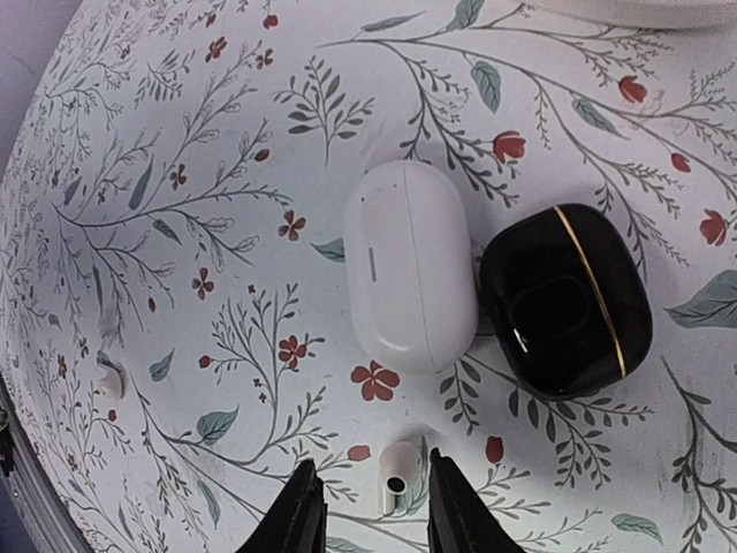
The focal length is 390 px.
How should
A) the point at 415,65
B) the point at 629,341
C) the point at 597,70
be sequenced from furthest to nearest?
1. the point at 415,65
2. the point at 597,70
3. the point at 629,341

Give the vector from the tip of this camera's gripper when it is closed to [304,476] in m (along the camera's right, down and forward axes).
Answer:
(-0.016, -0.006, -0.012)

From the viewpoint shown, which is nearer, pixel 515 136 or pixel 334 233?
pixel 515 136

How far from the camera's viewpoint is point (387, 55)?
14.6 cm

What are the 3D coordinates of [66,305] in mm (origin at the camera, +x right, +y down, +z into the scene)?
(-225, 23, 231)

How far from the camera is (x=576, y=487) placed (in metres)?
0.104

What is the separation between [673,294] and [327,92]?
0.153 m

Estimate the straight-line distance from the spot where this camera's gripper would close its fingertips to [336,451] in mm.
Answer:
49

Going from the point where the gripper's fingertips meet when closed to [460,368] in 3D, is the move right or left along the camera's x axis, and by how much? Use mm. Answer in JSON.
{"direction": "right", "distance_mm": 28}

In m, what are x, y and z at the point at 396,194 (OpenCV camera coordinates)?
(0.008, -0.023, 0.113)

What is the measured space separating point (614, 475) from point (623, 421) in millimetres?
19

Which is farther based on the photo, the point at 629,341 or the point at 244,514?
the point at 244,514

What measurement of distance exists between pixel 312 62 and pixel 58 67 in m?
0.405

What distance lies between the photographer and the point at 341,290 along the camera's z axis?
0.470 ft

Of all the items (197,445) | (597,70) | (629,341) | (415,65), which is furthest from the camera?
(197,445)

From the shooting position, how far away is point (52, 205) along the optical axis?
0.260 metres

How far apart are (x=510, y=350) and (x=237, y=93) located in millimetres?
171

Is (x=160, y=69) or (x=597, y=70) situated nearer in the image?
(x=597, y=70)

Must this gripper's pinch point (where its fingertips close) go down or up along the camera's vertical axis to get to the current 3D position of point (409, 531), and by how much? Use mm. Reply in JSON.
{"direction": "down", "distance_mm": 43}

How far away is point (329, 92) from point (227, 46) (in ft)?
0.286

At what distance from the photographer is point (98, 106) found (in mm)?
244

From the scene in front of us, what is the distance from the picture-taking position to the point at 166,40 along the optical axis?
21.5cm

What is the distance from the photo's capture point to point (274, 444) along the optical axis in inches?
5.86

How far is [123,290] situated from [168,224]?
0.176ft

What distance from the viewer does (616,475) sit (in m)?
0.100

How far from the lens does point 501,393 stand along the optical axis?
4.66 inches

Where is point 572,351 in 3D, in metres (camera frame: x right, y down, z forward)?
(0.053, 0.020, 0.091)
